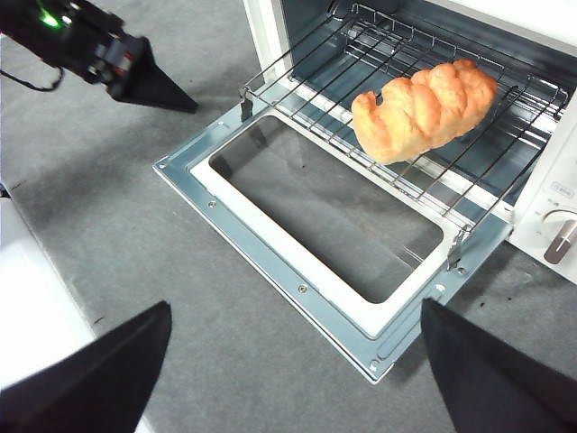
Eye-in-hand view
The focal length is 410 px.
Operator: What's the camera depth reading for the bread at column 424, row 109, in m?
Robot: 0.29
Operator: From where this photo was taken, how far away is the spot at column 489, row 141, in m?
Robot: 0.39
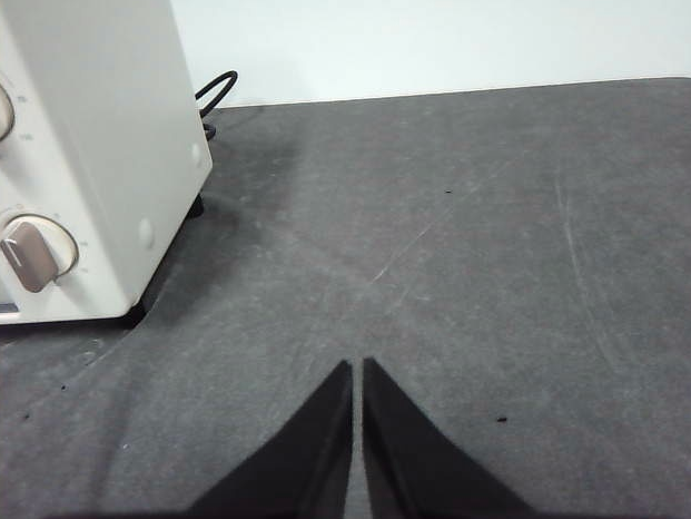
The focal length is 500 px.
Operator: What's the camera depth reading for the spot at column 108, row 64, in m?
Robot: 0.28
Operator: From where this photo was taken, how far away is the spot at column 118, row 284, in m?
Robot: 0.28
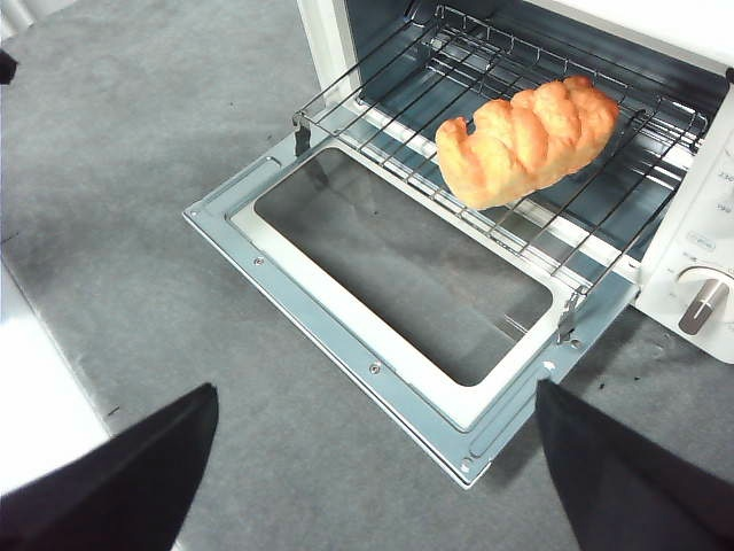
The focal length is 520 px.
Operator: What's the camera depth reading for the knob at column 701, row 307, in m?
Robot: 0.26
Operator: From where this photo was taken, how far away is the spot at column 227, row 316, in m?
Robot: 0.40
